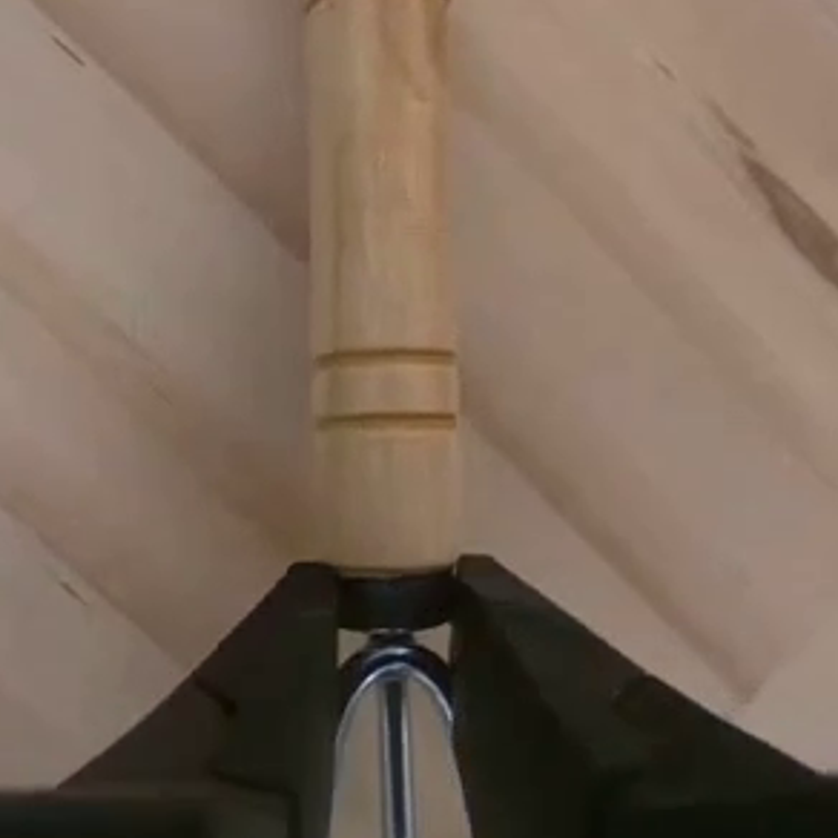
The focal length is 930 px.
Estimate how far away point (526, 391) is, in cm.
12.9
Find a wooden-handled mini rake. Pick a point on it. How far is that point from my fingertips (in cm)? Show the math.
Where the fingertips would meet: at (391, 599), depth: about 10.9 cm
Wooden-handled mini rake: at (374, 233), depth: about 10.5 cm
Forward = object depth - fingertip depth = 10.5 - 10.9 = -0.4 cm
Right of the fingertips: about -0.2 cm
Down from the fingertips: about -4.2 cm
Distance = sqrt(forward^2 + right^2 + down^2) = sqrt((-0.4)^2 + (-0.2)^2 + (-4.2)^2) = 4.2 cm
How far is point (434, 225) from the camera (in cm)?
10.7
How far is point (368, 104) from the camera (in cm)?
10.5
